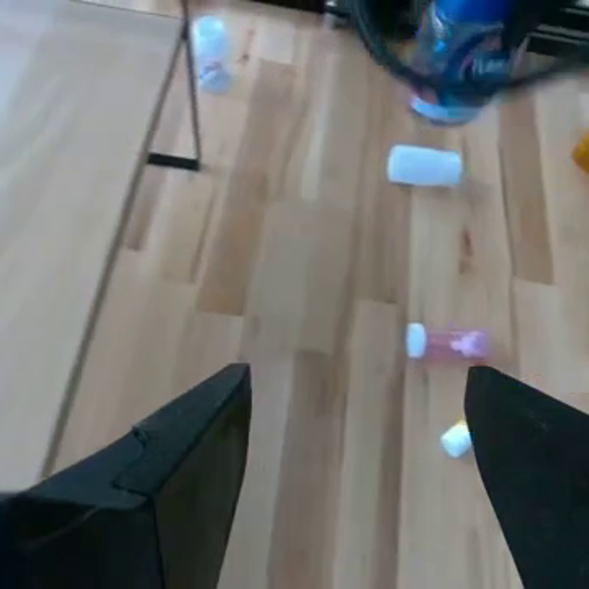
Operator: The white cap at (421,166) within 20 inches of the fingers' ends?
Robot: Yes
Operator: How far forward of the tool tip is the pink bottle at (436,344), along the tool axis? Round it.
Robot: The pink bottle at (436,344): 11 inches.
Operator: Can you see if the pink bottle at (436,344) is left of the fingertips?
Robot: No
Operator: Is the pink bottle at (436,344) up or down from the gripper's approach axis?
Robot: You'd move down.
